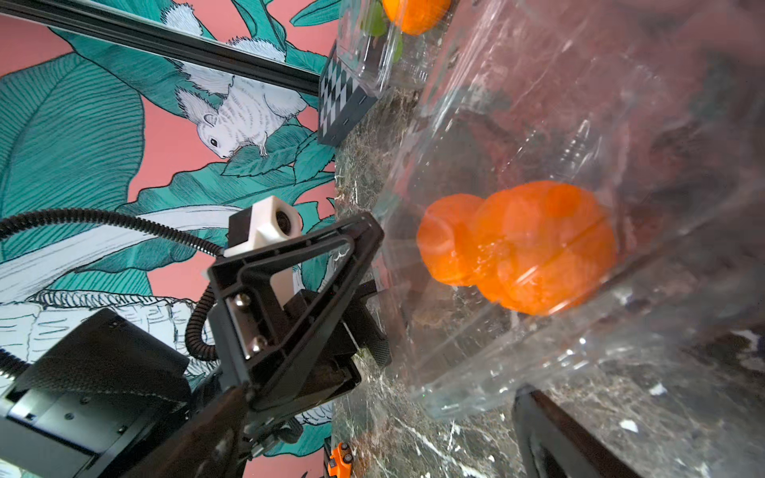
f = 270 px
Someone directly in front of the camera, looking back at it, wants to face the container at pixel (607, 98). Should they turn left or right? Left.
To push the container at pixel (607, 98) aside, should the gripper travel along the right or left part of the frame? Right.
